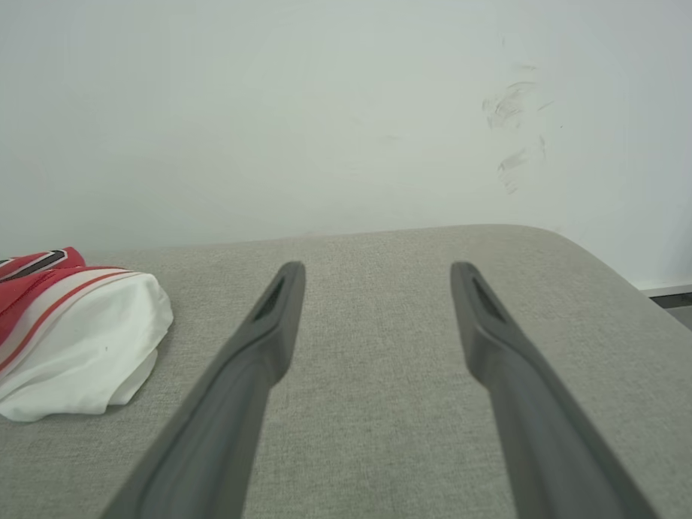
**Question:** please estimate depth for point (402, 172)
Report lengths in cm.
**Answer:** I'd estimate 59 cm.

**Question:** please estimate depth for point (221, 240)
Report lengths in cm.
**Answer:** I'd estimate 63 cm.

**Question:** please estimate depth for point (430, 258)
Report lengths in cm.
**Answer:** I'd estimate 37 cm.

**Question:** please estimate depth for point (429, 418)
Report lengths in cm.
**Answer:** I'd estimate 21 cm.

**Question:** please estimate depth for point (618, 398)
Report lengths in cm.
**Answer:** I'd estimate 22 cm.

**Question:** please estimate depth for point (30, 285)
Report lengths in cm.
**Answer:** I'd estimate 26 cm.

